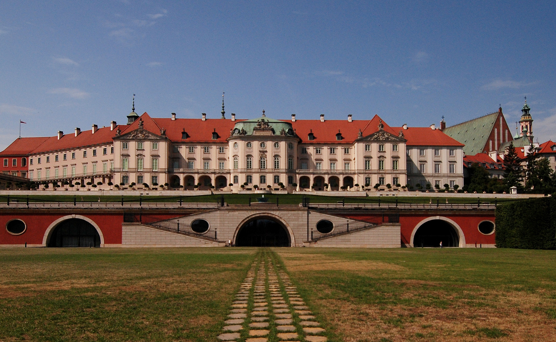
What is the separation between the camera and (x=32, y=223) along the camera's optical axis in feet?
166

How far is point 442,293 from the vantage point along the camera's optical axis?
1579cm

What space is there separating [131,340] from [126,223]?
135 ft

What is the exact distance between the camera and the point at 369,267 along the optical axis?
2391 centimetres

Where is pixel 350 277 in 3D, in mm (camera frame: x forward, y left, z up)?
(19748, -2664, -3907)

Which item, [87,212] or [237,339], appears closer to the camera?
[237,339]

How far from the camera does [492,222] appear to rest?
53124 millimetres

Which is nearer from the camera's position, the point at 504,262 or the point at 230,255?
the point at 504,262

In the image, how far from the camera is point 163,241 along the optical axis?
161 feet

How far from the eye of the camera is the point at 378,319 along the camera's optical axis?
39.7ft

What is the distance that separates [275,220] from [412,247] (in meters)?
13.2

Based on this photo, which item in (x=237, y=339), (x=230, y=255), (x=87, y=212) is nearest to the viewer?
(x=237, y=339)

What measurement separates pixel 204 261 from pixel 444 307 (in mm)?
15910

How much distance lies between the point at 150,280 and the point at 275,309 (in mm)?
7267

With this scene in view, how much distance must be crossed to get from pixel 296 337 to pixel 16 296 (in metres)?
8.60

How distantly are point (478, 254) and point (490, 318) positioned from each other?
24.3 m

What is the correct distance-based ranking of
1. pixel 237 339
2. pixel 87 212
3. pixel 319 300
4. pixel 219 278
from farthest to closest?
1. pixel 87 212
2. pixel 219 278
3. pixel 319 300
4. pixel 237 339

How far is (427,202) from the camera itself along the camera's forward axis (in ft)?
217

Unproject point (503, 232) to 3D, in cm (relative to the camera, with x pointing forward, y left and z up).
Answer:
(5084, -2118, -582)

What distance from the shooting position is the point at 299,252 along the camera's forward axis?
3739cm

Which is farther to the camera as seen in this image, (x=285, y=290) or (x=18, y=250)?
(x=18, y=250)

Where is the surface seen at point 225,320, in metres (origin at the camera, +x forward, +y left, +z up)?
(11.93, 1.16, -3.31)

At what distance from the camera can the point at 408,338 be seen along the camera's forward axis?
10.5 meters
